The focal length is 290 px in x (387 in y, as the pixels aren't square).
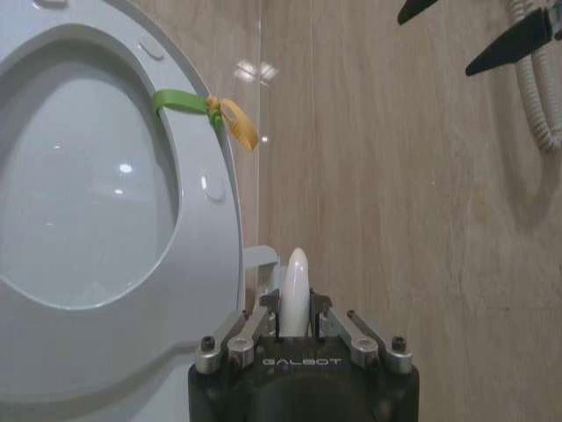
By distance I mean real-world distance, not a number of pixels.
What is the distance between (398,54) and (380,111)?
0.303 ft

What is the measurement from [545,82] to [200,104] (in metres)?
0.518

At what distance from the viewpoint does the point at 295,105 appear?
2.796ft

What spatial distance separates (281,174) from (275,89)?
0.782ft

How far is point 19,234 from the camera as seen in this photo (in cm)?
31.8

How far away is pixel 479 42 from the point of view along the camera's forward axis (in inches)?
18.90

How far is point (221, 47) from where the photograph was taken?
0.940m

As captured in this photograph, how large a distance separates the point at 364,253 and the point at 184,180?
15.21 inches

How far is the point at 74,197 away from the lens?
0.363m

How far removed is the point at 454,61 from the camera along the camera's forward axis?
1.665ft

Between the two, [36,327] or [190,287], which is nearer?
[36,327]

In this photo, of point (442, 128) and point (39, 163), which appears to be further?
point (442, 128)

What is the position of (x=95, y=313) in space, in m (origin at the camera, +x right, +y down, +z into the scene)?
(-0.190, 0.075, 0.287)

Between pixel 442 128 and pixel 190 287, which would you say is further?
pixel 442 128

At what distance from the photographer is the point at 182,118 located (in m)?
0.439

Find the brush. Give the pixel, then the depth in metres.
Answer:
(293, 293), 0.190 metres

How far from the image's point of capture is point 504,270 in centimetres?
41.3

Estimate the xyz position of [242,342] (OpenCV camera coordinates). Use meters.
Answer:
(-0.018, 0.044, 0.130)
